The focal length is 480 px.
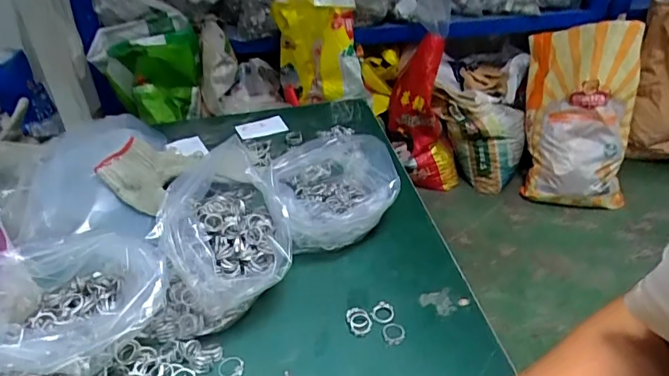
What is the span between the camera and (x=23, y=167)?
63.9cm

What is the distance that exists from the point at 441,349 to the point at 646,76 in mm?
1858

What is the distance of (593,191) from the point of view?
66.62 inches

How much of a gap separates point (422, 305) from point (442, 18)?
151.0cm

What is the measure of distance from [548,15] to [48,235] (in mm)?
1871

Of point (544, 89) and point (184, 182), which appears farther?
point (544, 89)

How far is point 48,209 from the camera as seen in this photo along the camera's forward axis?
55.9 cm

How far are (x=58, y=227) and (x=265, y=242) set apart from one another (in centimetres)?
28.7

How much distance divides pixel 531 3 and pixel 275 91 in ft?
3.37

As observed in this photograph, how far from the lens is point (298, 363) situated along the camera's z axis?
16.35 inches

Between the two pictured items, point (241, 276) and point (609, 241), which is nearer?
point (241, 276)

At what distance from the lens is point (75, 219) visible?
0.58 m

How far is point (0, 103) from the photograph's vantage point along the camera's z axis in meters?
1.69

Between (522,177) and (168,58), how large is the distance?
4.514ft

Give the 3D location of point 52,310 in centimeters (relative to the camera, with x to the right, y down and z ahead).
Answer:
(-25.7, 11.1, 43.8)

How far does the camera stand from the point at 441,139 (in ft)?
6.10

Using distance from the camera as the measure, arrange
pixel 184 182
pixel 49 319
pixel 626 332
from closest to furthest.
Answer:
pixel 626 332, pixel 49 319, pixel 184 182

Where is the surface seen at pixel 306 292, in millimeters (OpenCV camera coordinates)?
(-28, 105, 484)

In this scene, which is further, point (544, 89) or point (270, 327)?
point (544, 89)

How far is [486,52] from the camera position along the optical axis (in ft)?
6.91

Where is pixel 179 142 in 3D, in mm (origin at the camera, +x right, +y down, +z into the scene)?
(-240, -70, 745)

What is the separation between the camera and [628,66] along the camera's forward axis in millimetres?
1601

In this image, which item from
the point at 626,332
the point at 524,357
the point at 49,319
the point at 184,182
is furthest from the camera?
the point at 524,357
